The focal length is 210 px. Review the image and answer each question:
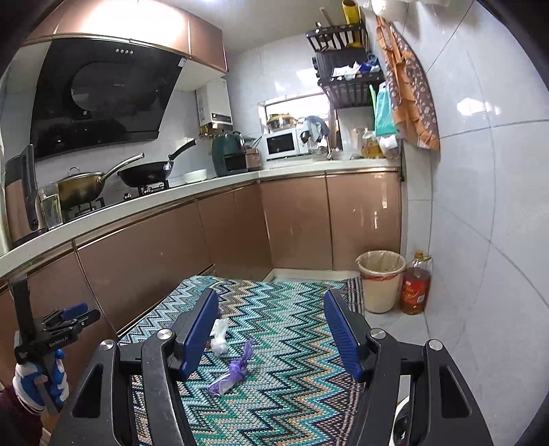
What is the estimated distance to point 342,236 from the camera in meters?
1.303

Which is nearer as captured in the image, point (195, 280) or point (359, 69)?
point (195, 280)

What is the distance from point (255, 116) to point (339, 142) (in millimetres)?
848

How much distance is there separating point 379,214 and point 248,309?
100.2 centimetres

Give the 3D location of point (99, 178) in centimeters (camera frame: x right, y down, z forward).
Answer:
(-68.5, -24.3, 61.4)

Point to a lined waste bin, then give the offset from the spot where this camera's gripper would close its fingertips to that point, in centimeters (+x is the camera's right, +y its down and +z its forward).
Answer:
(381, 281), offset (54.8, 17.7, 80.8)

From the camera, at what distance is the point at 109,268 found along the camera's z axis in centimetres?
52.0

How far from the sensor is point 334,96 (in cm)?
117.4

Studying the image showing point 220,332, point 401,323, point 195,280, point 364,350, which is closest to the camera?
point 364,350

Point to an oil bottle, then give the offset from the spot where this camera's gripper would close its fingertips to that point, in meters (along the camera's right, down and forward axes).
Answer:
(416, 286), offset (0.749, 0.211, 0.755)

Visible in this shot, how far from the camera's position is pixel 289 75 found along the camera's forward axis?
1.559 metres

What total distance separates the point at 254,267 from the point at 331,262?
1.716ft

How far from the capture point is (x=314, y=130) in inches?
54.28

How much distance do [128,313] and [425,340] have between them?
50.26 inches

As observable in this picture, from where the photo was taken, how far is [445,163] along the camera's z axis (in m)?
0.605

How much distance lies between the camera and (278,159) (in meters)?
1.846

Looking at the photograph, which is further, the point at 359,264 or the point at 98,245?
the point at 359,264

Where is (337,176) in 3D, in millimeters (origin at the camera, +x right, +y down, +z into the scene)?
(396, -373, 1183)

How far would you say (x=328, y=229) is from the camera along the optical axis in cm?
132.7

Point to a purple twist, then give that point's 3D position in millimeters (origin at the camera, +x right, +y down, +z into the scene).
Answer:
(237, 369), at (-60, 231, 321)

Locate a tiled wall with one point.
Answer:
(480, 240)
